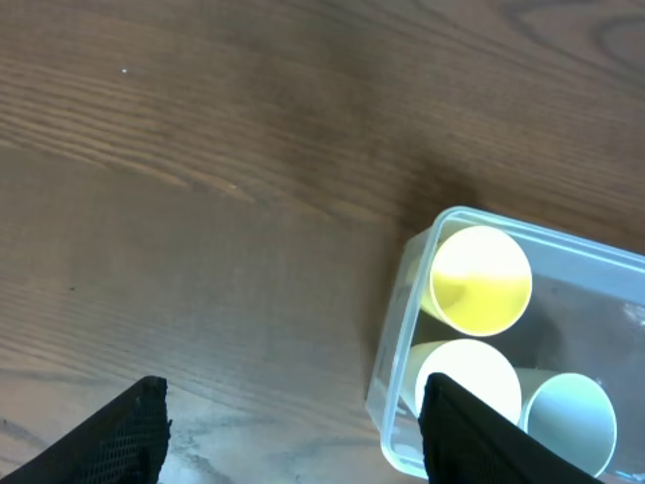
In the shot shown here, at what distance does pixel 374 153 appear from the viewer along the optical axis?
41.7cm

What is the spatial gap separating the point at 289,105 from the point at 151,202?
0.157 m

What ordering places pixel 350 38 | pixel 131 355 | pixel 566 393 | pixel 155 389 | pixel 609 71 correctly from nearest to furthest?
pixel 155 389 → pixel 566 393 → pixel 131 355 → pixel 350 38 → pixel 609 71

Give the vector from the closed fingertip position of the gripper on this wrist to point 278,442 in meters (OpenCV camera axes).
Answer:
(-0.029, 0.140, 0.280)

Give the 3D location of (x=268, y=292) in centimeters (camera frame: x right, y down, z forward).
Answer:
(-4.9, 4.5, 38.8)

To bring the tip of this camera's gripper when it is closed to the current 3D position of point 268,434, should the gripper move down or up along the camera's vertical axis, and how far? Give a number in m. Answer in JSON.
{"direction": "down", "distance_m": 0.133}

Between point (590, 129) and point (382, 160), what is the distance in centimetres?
21.4

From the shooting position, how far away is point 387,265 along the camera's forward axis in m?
0.407

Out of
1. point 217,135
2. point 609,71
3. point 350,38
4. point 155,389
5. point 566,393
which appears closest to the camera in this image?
point 155,389

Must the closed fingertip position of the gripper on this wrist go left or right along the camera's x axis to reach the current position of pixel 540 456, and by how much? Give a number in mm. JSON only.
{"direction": "right", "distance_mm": 39}

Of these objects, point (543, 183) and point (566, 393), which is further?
point (543, 183)

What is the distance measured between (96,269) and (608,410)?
1.371 ft

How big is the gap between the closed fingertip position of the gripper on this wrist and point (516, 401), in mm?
276

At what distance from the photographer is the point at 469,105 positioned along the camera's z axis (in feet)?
1.432

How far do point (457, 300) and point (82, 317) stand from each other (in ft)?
1.023

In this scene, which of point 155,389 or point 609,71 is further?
point 609,71

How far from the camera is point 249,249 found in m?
0.390

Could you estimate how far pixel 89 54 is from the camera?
0.388m

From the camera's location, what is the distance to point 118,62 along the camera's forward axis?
0.391 m

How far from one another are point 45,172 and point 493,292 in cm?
39.3

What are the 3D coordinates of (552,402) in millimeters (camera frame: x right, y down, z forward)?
(176, 124, 349)

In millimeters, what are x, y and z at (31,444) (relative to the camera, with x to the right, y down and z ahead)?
(-245, 171, 345)

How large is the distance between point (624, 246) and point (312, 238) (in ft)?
0.992

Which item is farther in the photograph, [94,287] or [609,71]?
[609,71]

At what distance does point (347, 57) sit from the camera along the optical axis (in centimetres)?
42.4

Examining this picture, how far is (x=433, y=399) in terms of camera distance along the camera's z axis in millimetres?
89

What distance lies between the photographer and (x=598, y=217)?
0.443 metres
